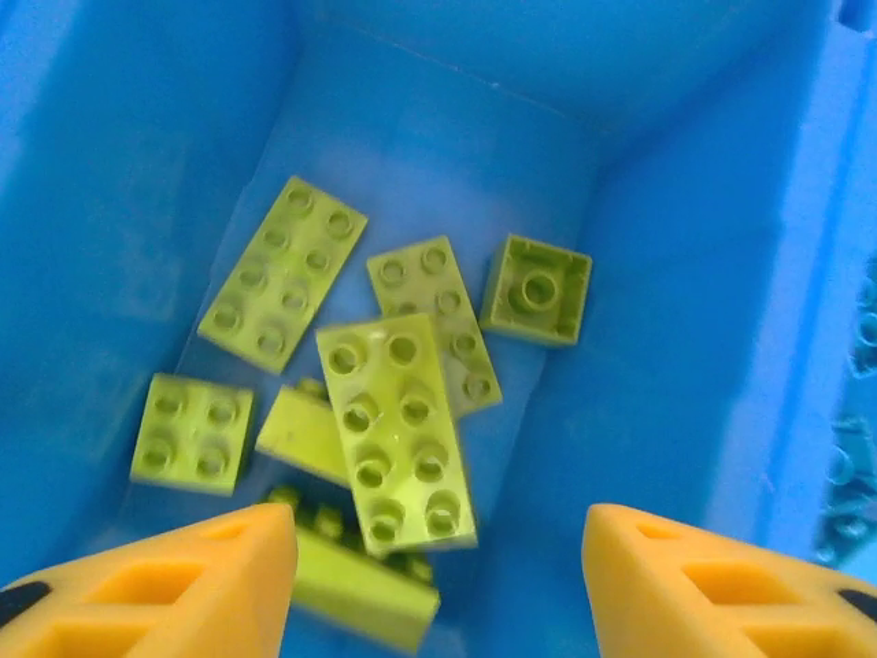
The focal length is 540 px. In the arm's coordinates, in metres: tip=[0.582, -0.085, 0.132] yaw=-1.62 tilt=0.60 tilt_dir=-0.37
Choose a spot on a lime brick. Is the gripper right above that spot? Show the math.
Lime brick: pixel (266, 305)
Spot straight below the gripper: (397, 479)
Error right in the image: about -0.041 m
Error up in the image: about 0.054 m
Image right, in the arm's axes = (cos(yaw), sin(yaw)) = (cos(-1.62), sin(-1.62)) = (-0.049, -0.999)
Image up, in the arm's axes = (-sin(yaw), cos(yaw)) = (0.999, -0.049)
Move = error right * image right + error up * image up = -0.041 * (-0.049, -0.999) + 0.054 * (0.999, -0.049) = (0.056, 0.038) m
New position = tip + move = (0.582, -0.085) + (0.056, 0.038) = (0.638, -0.047) m
Length of the move = sqrt(0.056^2 + 0.038^2) = 0.068 m
Lined up (within 0.02 m)? 0.068 >= 0.02, so no
